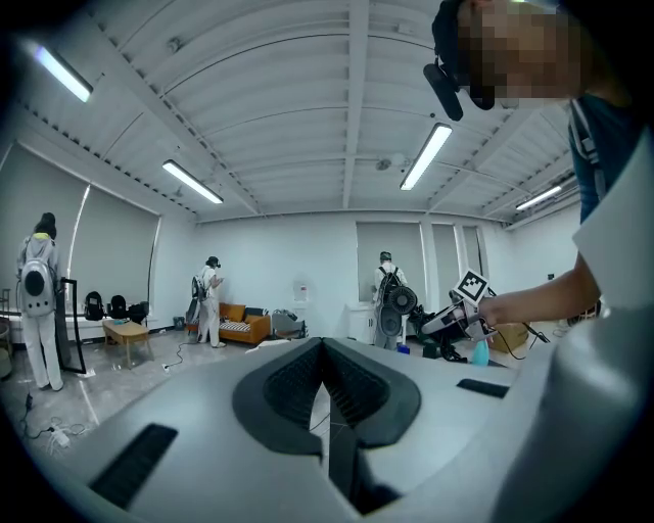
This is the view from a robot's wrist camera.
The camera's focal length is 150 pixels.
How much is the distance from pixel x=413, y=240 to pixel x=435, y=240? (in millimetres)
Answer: Somewhere around 596 millimetres.
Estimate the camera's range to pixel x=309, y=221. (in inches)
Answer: Roughly 127.3 inches.
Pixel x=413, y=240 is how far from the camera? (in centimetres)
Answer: Its depth is about 315.7 centimetres.
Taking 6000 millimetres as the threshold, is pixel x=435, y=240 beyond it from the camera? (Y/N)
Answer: N
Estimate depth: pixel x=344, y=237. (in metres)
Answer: 3.144 metres.
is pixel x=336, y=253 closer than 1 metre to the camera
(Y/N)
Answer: N
